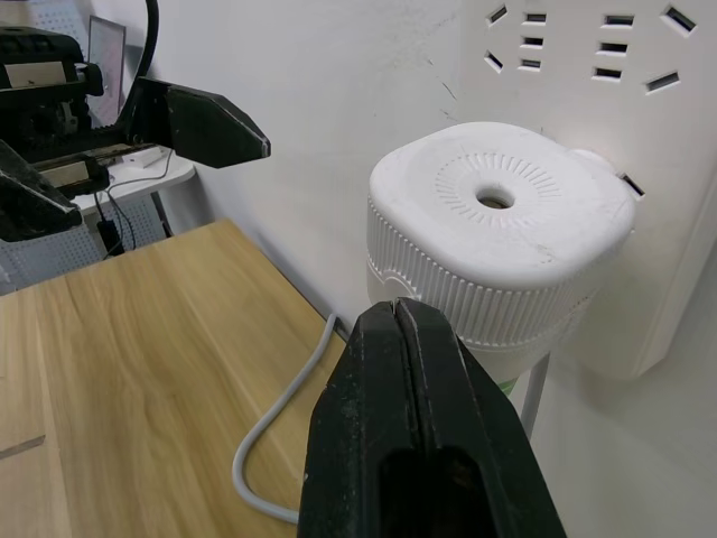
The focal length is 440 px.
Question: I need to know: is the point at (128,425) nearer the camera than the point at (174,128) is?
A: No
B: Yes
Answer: A

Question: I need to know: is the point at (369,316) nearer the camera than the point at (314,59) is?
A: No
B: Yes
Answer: B

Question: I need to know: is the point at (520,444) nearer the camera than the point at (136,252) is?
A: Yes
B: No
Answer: A

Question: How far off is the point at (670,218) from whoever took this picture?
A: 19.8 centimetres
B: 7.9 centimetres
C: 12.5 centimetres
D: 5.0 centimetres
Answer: C

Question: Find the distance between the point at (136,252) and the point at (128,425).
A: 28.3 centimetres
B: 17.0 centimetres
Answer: A

